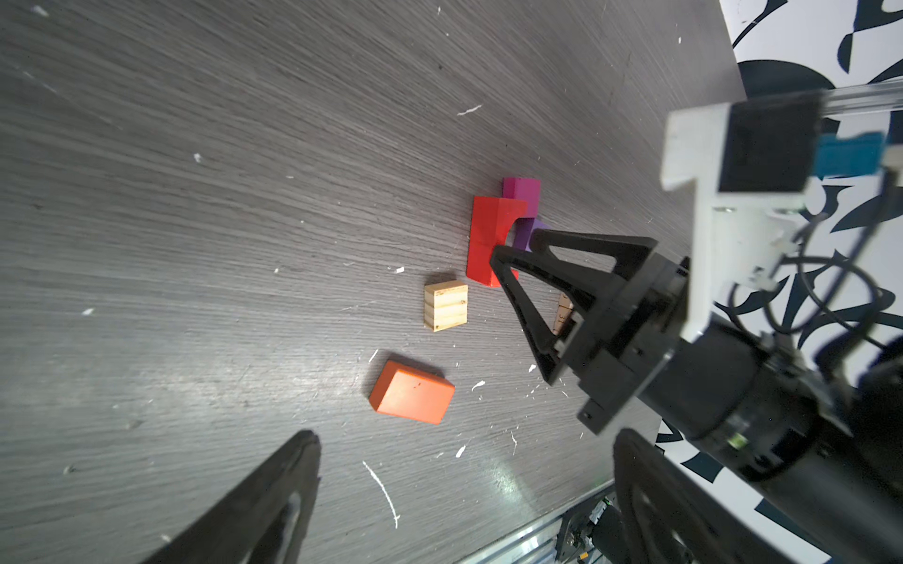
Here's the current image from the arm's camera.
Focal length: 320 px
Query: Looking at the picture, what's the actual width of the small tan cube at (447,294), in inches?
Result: I'd put it at 1.3 inches.
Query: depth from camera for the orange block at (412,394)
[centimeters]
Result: It's roughly 22.3 centimeters from the lens.
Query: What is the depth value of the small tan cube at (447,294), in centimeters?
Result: I'd estimate 22.7 centimeters.
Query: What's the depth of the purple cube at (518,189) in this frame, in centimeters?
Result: Maybe 24.9 centimeters.
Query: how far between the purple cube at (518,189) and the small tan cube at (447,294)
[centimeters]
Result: Close to 9.7 centimeters.
